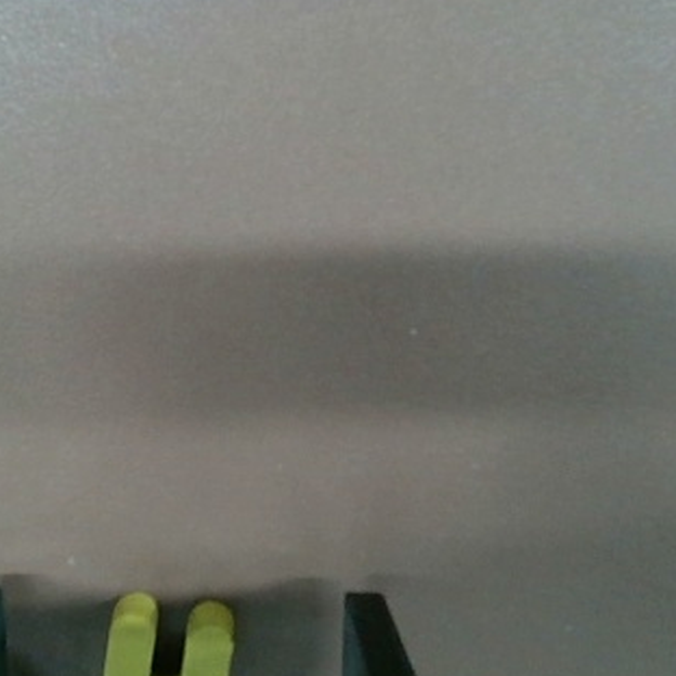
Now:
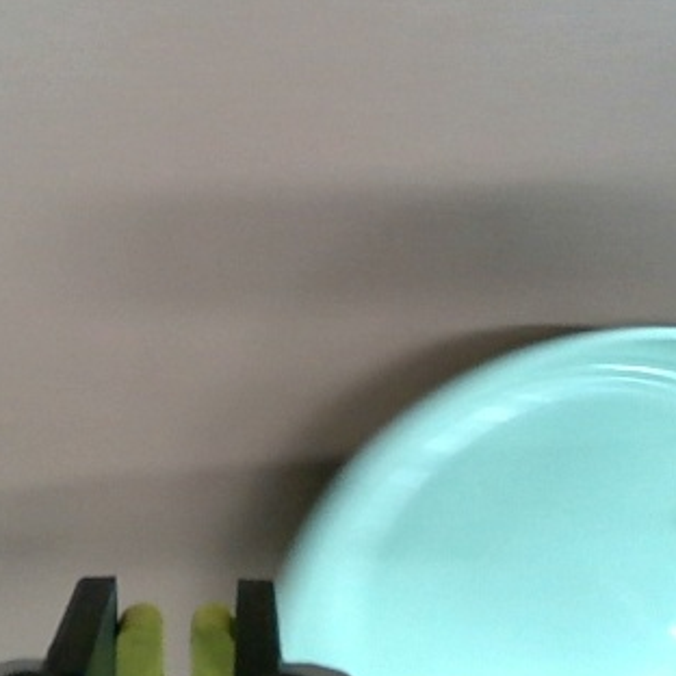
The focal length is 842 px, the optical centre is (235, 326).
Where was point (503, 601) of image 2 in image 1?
out of view
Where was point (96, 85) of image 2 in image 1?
out of view
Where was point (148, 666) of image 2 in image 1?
moved
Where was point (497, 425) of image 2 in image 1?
out of view
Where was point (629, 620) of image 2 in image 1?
out of view
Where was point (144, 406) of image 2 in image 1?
[671, 413]
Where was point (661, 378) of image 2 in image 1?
out of view
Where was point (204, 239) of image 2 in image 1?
out of view
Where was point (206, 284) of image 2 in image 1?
out of view
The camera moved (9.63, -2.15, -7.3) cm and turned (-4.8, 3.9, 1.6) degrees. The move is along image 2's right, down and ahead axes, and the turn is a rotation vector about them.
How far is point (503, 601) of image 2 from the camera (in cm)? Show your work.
Match in image 1: out of view, so can't triangulate
Estimated depth ≈ 25.8 cm
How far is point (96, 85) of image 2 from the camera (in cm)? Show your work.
Match in image 1: out of view, so can't triangulate
Estimated depth ≈ 21.1 cm
